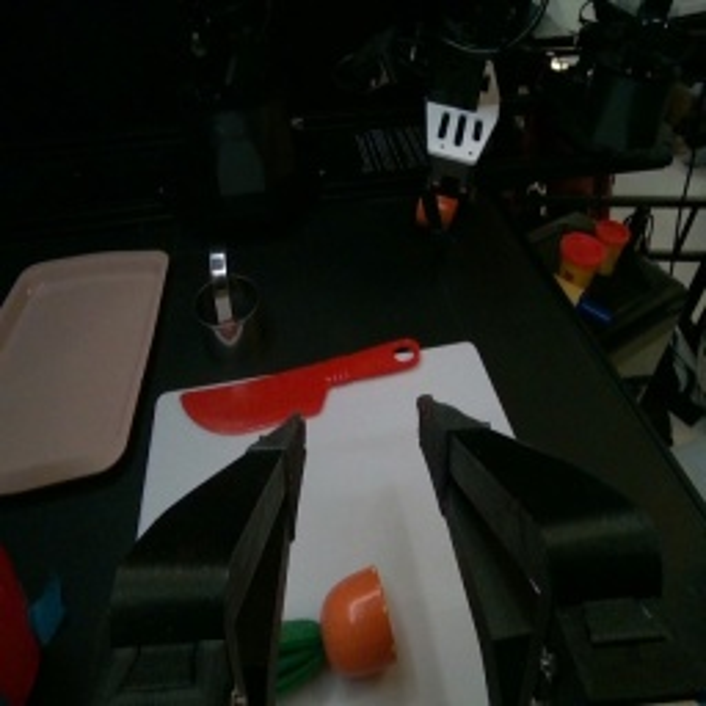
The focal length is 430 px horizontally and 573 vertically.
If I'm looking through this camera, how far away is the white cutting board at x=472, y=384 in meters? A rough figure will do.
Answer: 0.37
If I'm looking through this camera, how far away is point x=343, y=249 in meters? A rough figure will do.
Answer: 0.48
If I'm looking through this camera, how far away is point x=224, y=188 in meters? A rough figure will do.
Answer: 0.51
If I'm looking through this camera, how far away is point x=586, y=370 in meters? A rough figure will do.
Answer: 0.38
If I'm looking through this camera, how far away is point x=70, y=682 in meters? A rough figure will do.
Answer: 0.24
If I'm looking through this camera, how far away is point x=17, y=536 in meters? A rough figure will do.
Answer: 0.29
